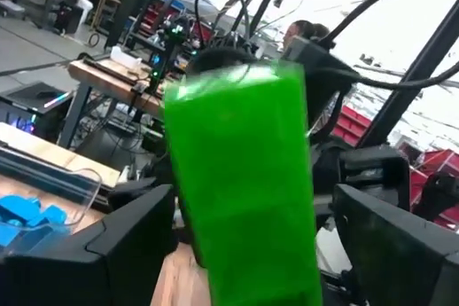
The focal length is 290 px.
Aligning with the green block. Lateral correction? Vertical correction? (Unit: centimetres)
Before approaching the green block, the arm must first move 0.9 cm left and 4.0 cm up.
